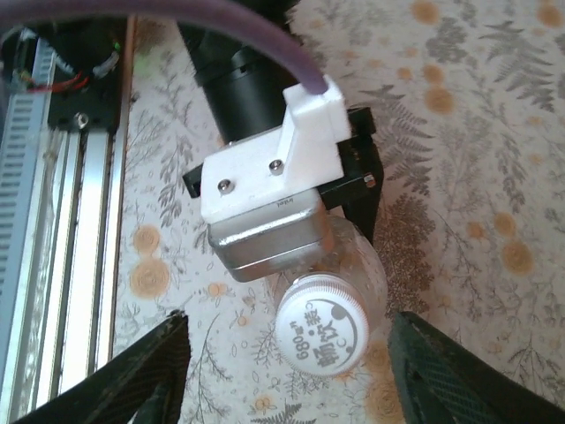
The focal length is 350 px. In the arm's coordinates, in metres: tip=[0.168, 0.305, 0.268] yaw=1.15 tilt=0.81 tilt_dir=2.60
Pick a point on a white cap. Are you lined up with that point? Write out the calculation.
White cap: at (320, 324)
Where the gripper would land if lowered straight down: (286, 330)
Offset right in the image: about 0.010 m
Offset up in the image: about 0.001 m
Image right, in the arm's axes = (cos(yaw), sin(yaw)) = (cos(1.15), sin(1.15)) = (0.408, 0.913)
Image up, in the arm's axes = (-sin(yaw), cos(yaw)) = (-0.913, 0.408)
Move = offset right * image right + offset up * image up = 0.010 * (0.408, 0.913) + 0.001 * (-0.913, 0.408) = (0.003, 0.010) m
Goal = tip + move = (0.168, 0.305) + (0.003, 0.010) = (0.171, 0.315) m
Length of the move = sqrt(0.003^2 + 0.010^2) = 0.010 m
Lined up (within 0.02 m)? 0.010 < 0.02, so yes
